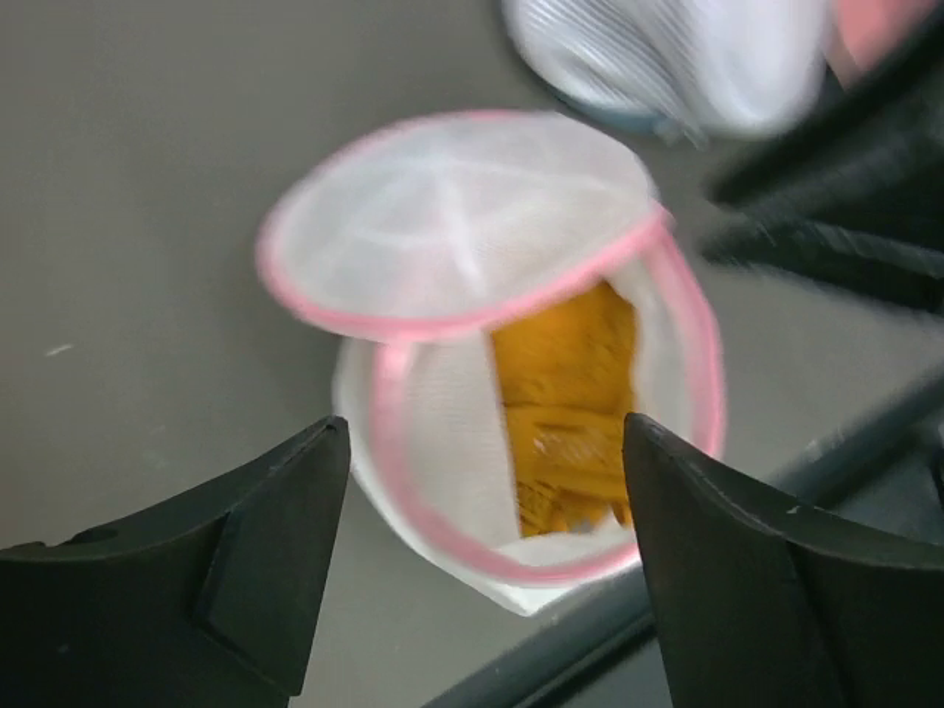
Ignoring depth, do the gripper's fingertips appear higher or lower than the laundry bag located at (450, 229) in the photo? Lower
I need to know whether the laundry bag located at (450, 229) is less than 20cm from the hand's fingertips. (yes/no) Yes
